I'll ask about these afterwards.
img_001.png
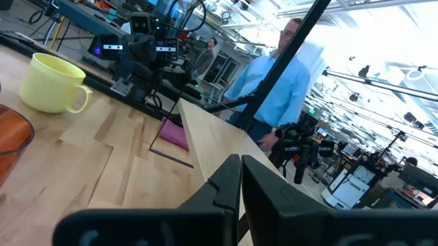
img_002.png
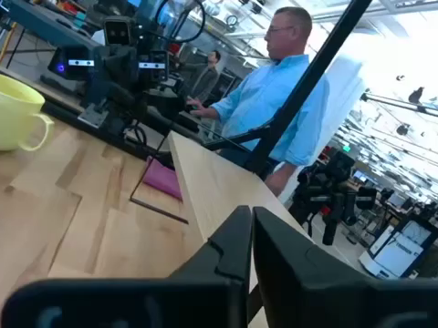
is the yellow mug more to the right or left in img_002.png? Left.
